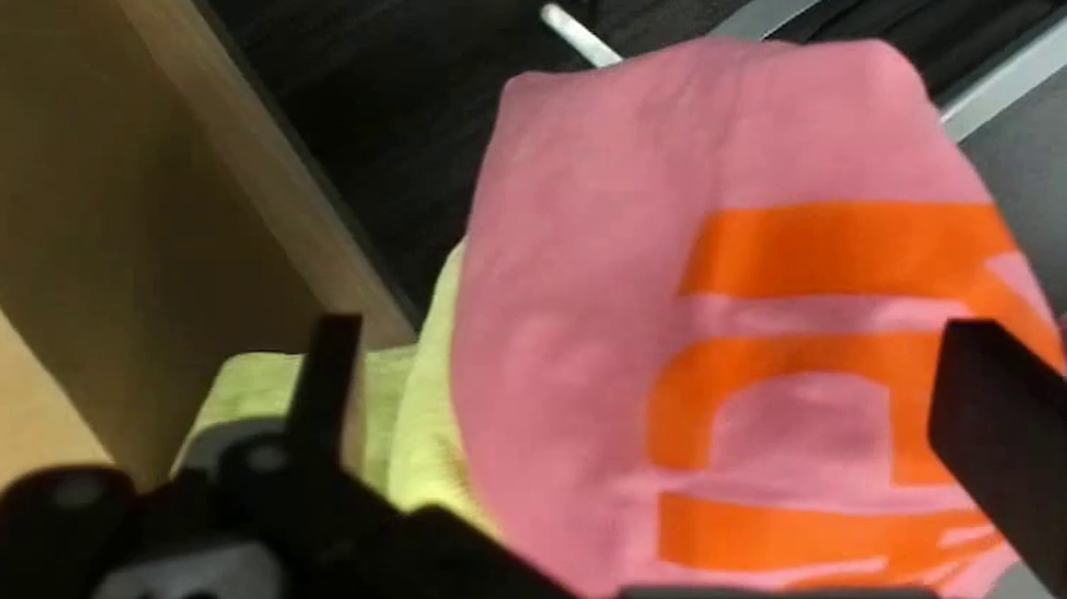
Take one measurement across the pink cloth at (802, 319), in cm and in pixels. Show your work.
Physical size ≈ 13.8 cm
Edges: (456, 319), (1051, 319)
Apparent size = 1051 − 456 = 595 px
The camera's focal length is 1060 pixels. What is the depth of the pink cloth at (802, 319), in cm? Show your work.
Distance from the camera = focal length × physical size ÷ apparent size = 1060 × 13.8 ÷ 595 = 24.6 cm
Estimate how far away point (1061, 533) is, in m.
0.13
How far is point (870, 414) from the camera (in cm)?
21.3
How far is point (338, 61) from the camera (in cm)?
131.1
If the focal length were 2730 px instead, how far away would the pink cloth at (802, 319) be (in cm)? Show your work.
Distance from the camera = focal length × physical size ÷ apparent size = 2730 × 13.8 ÷ 595 = 63.3 cm
